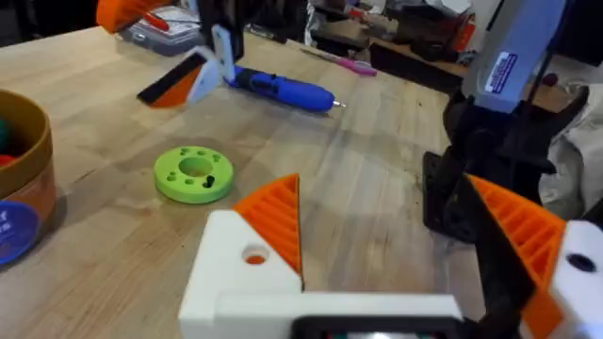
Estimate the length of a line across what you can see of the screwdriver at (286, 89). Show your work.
Actual size ≈ 4.1 cm
Opposite edges: (283, 101), (290, 79)
Size in pixels = √((290 − 283)² + (101 − 79)²) = 23 px
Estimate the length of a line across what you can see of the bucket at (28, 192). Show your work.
Actual size ≈ 12.4 cm
Opposite edges: (28, 100), (28, 250)
Size in pixels = 250 − 100 = 150 px
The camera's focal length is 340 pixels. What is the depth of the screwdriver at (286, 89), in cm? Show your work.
Depth = focal length × actual size ÷ size in pixels = 340 × 4.1 ÷ 23 = 60.6 cm
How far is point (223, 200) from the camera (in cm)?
39.3
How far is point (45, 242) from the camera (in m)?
0.30
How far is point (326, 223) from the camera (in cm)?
40.6
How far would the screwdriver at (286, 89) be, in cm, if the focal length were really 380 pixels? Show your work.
Depth = focal length × actual size ÷ size in pixels = 380 × 4.1 ÷ 23 = 67.7 cm
